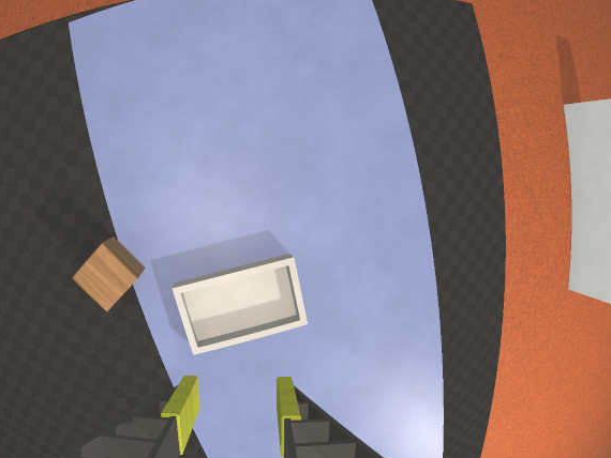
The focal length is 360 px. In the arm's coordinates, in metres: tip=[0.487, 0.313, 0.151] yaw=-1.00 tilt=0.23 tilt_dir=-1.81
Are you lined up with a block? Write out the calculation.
Block: at (108, 273)
Spot straight below the gripper: (217, 280)
Gap right in the picture ≈ -0.085 m
Gap up in the picture ≈ 0.018 m
Picture right, in the arm's axes = (cos(yaw), sin(yaw)) = (cos(-1.00), sin(-1.00)) = (0.540, -0.841)
Picture up, in the arm's axes = (-sin(yaw), cos(yaw)) = (0.841, 0.540)
Move = gap right * picture right + gap up * picture up = -0.085 * (0.540, -0.841) + 0.018 * (0.841, 0.540) = (-0.031, 0.081) m
New position = tip + move = (0.487, 0.313) + (-0.031, 0.081) = (0.456, 0.394) m
Distance to move = sqrt((-0.031)^2 + 0.081^2) = 0.087 m
Lined up (within 0.02 m)? 0.087 >= 0.02, so no
